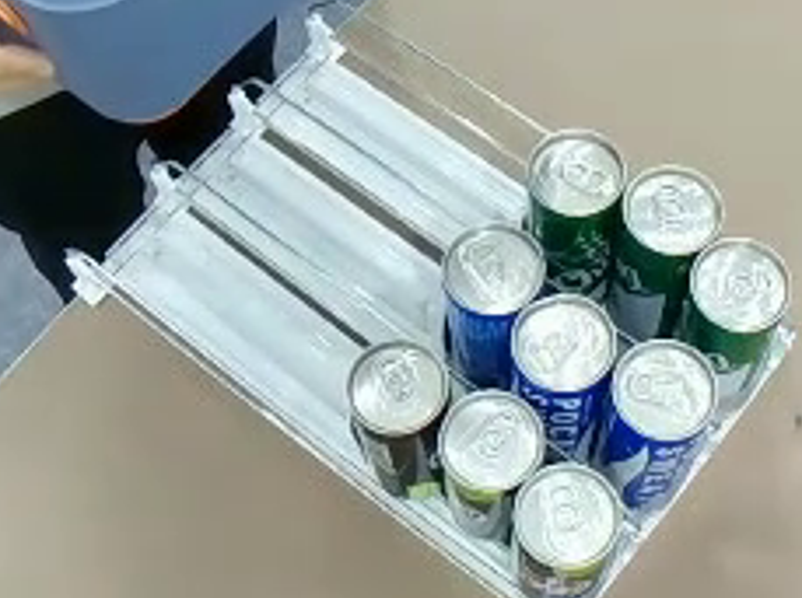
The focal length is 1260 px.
- Suppose you trimmed away the right half of the picture. Would most of the blue can located at (663, 386) remain?
- No.
- If the photo were rotated 360 degrees, which side would the blue can located at (663, 386) end up on, right or left?
- Right.
